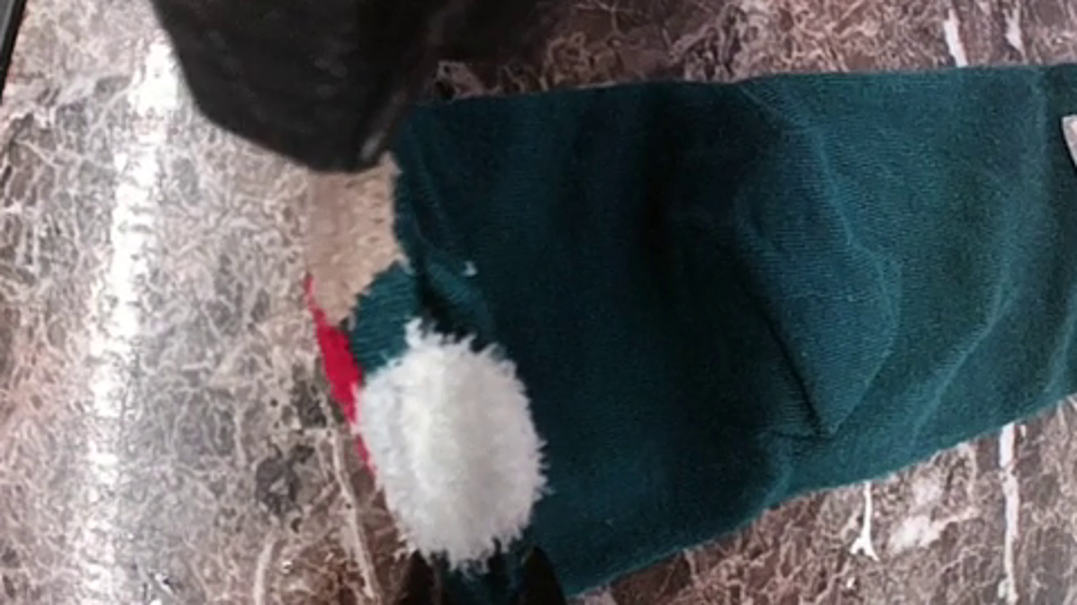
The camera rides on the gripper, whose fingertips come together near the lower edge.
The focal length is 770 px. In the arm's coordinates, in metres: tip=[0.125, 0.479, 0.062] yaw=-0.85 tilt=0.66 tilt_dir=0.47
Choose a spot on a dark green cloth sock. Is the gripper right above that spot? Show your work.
Dark green cloth sock: at (761, 293)
Where the gripper would land: (422, 505)
Gap right in the image ≈ 0.052 m
Gap up in the image ≈ 0.035 m
Image right, in the arm's axes = (cos(yaw), sin(yaw)) = (cos(-0.85), sin(-0.85)) = (0.660, -0.751)
Image up, in the arm's axes = (-sin(yaw), cos(yaw)) = (0.751, 0.660)
Move = gap right * image right + gap up * image up = 0.052 * (0.660, -0.751) + 0.035 * (0.751, 0.660) = (0.061, -0.016) m
Target = tip + move = (0.125, 0.479) + (0.061, -0.016) = (0.186, 0.463) m
Distance to move = sqrt(0.061^2 + (-0.016)^2) = 0.063 m
Lined up (within 0.02 m)? 0.063 >= 0.02, so no
